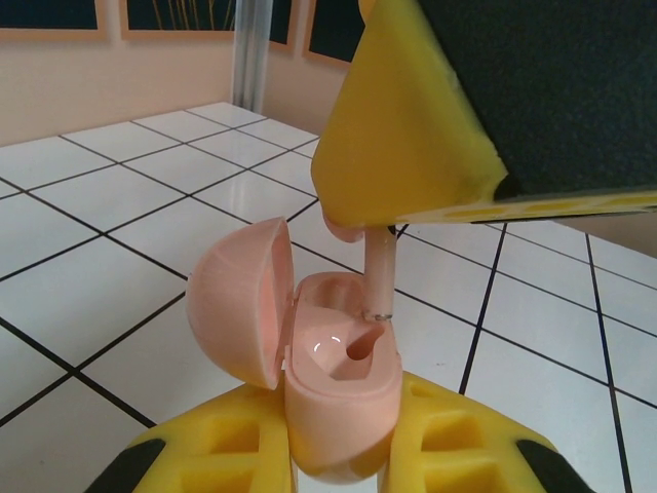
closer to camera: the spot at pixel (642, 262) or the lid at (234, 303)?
The lid at (234, 303).
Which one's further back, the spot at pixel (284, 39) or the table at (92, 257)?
The spot at pixel (284, 39).
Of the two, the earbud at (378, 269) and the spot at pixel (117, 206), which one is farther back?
The spot at pixel (117, 206).
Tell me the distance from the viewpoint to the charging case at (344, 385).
About 0.064 m.
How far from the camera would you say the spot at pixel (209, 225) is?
About 0.374 m.
